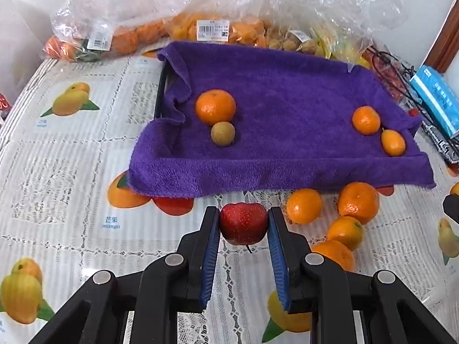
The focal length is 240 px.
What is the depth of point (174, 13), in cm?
23.9
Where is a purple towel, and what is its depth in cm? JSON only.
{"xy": [286, 124], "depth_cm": 28.5}
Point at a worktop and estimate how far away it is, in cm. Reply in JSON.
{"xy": [51, 178], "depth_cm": 18.5}
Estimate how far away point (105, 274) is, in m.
0.062
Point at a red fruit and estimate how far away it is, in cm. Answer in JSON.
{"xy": [242, 222], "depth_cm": 10.4}
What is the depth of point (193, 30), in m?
0.358
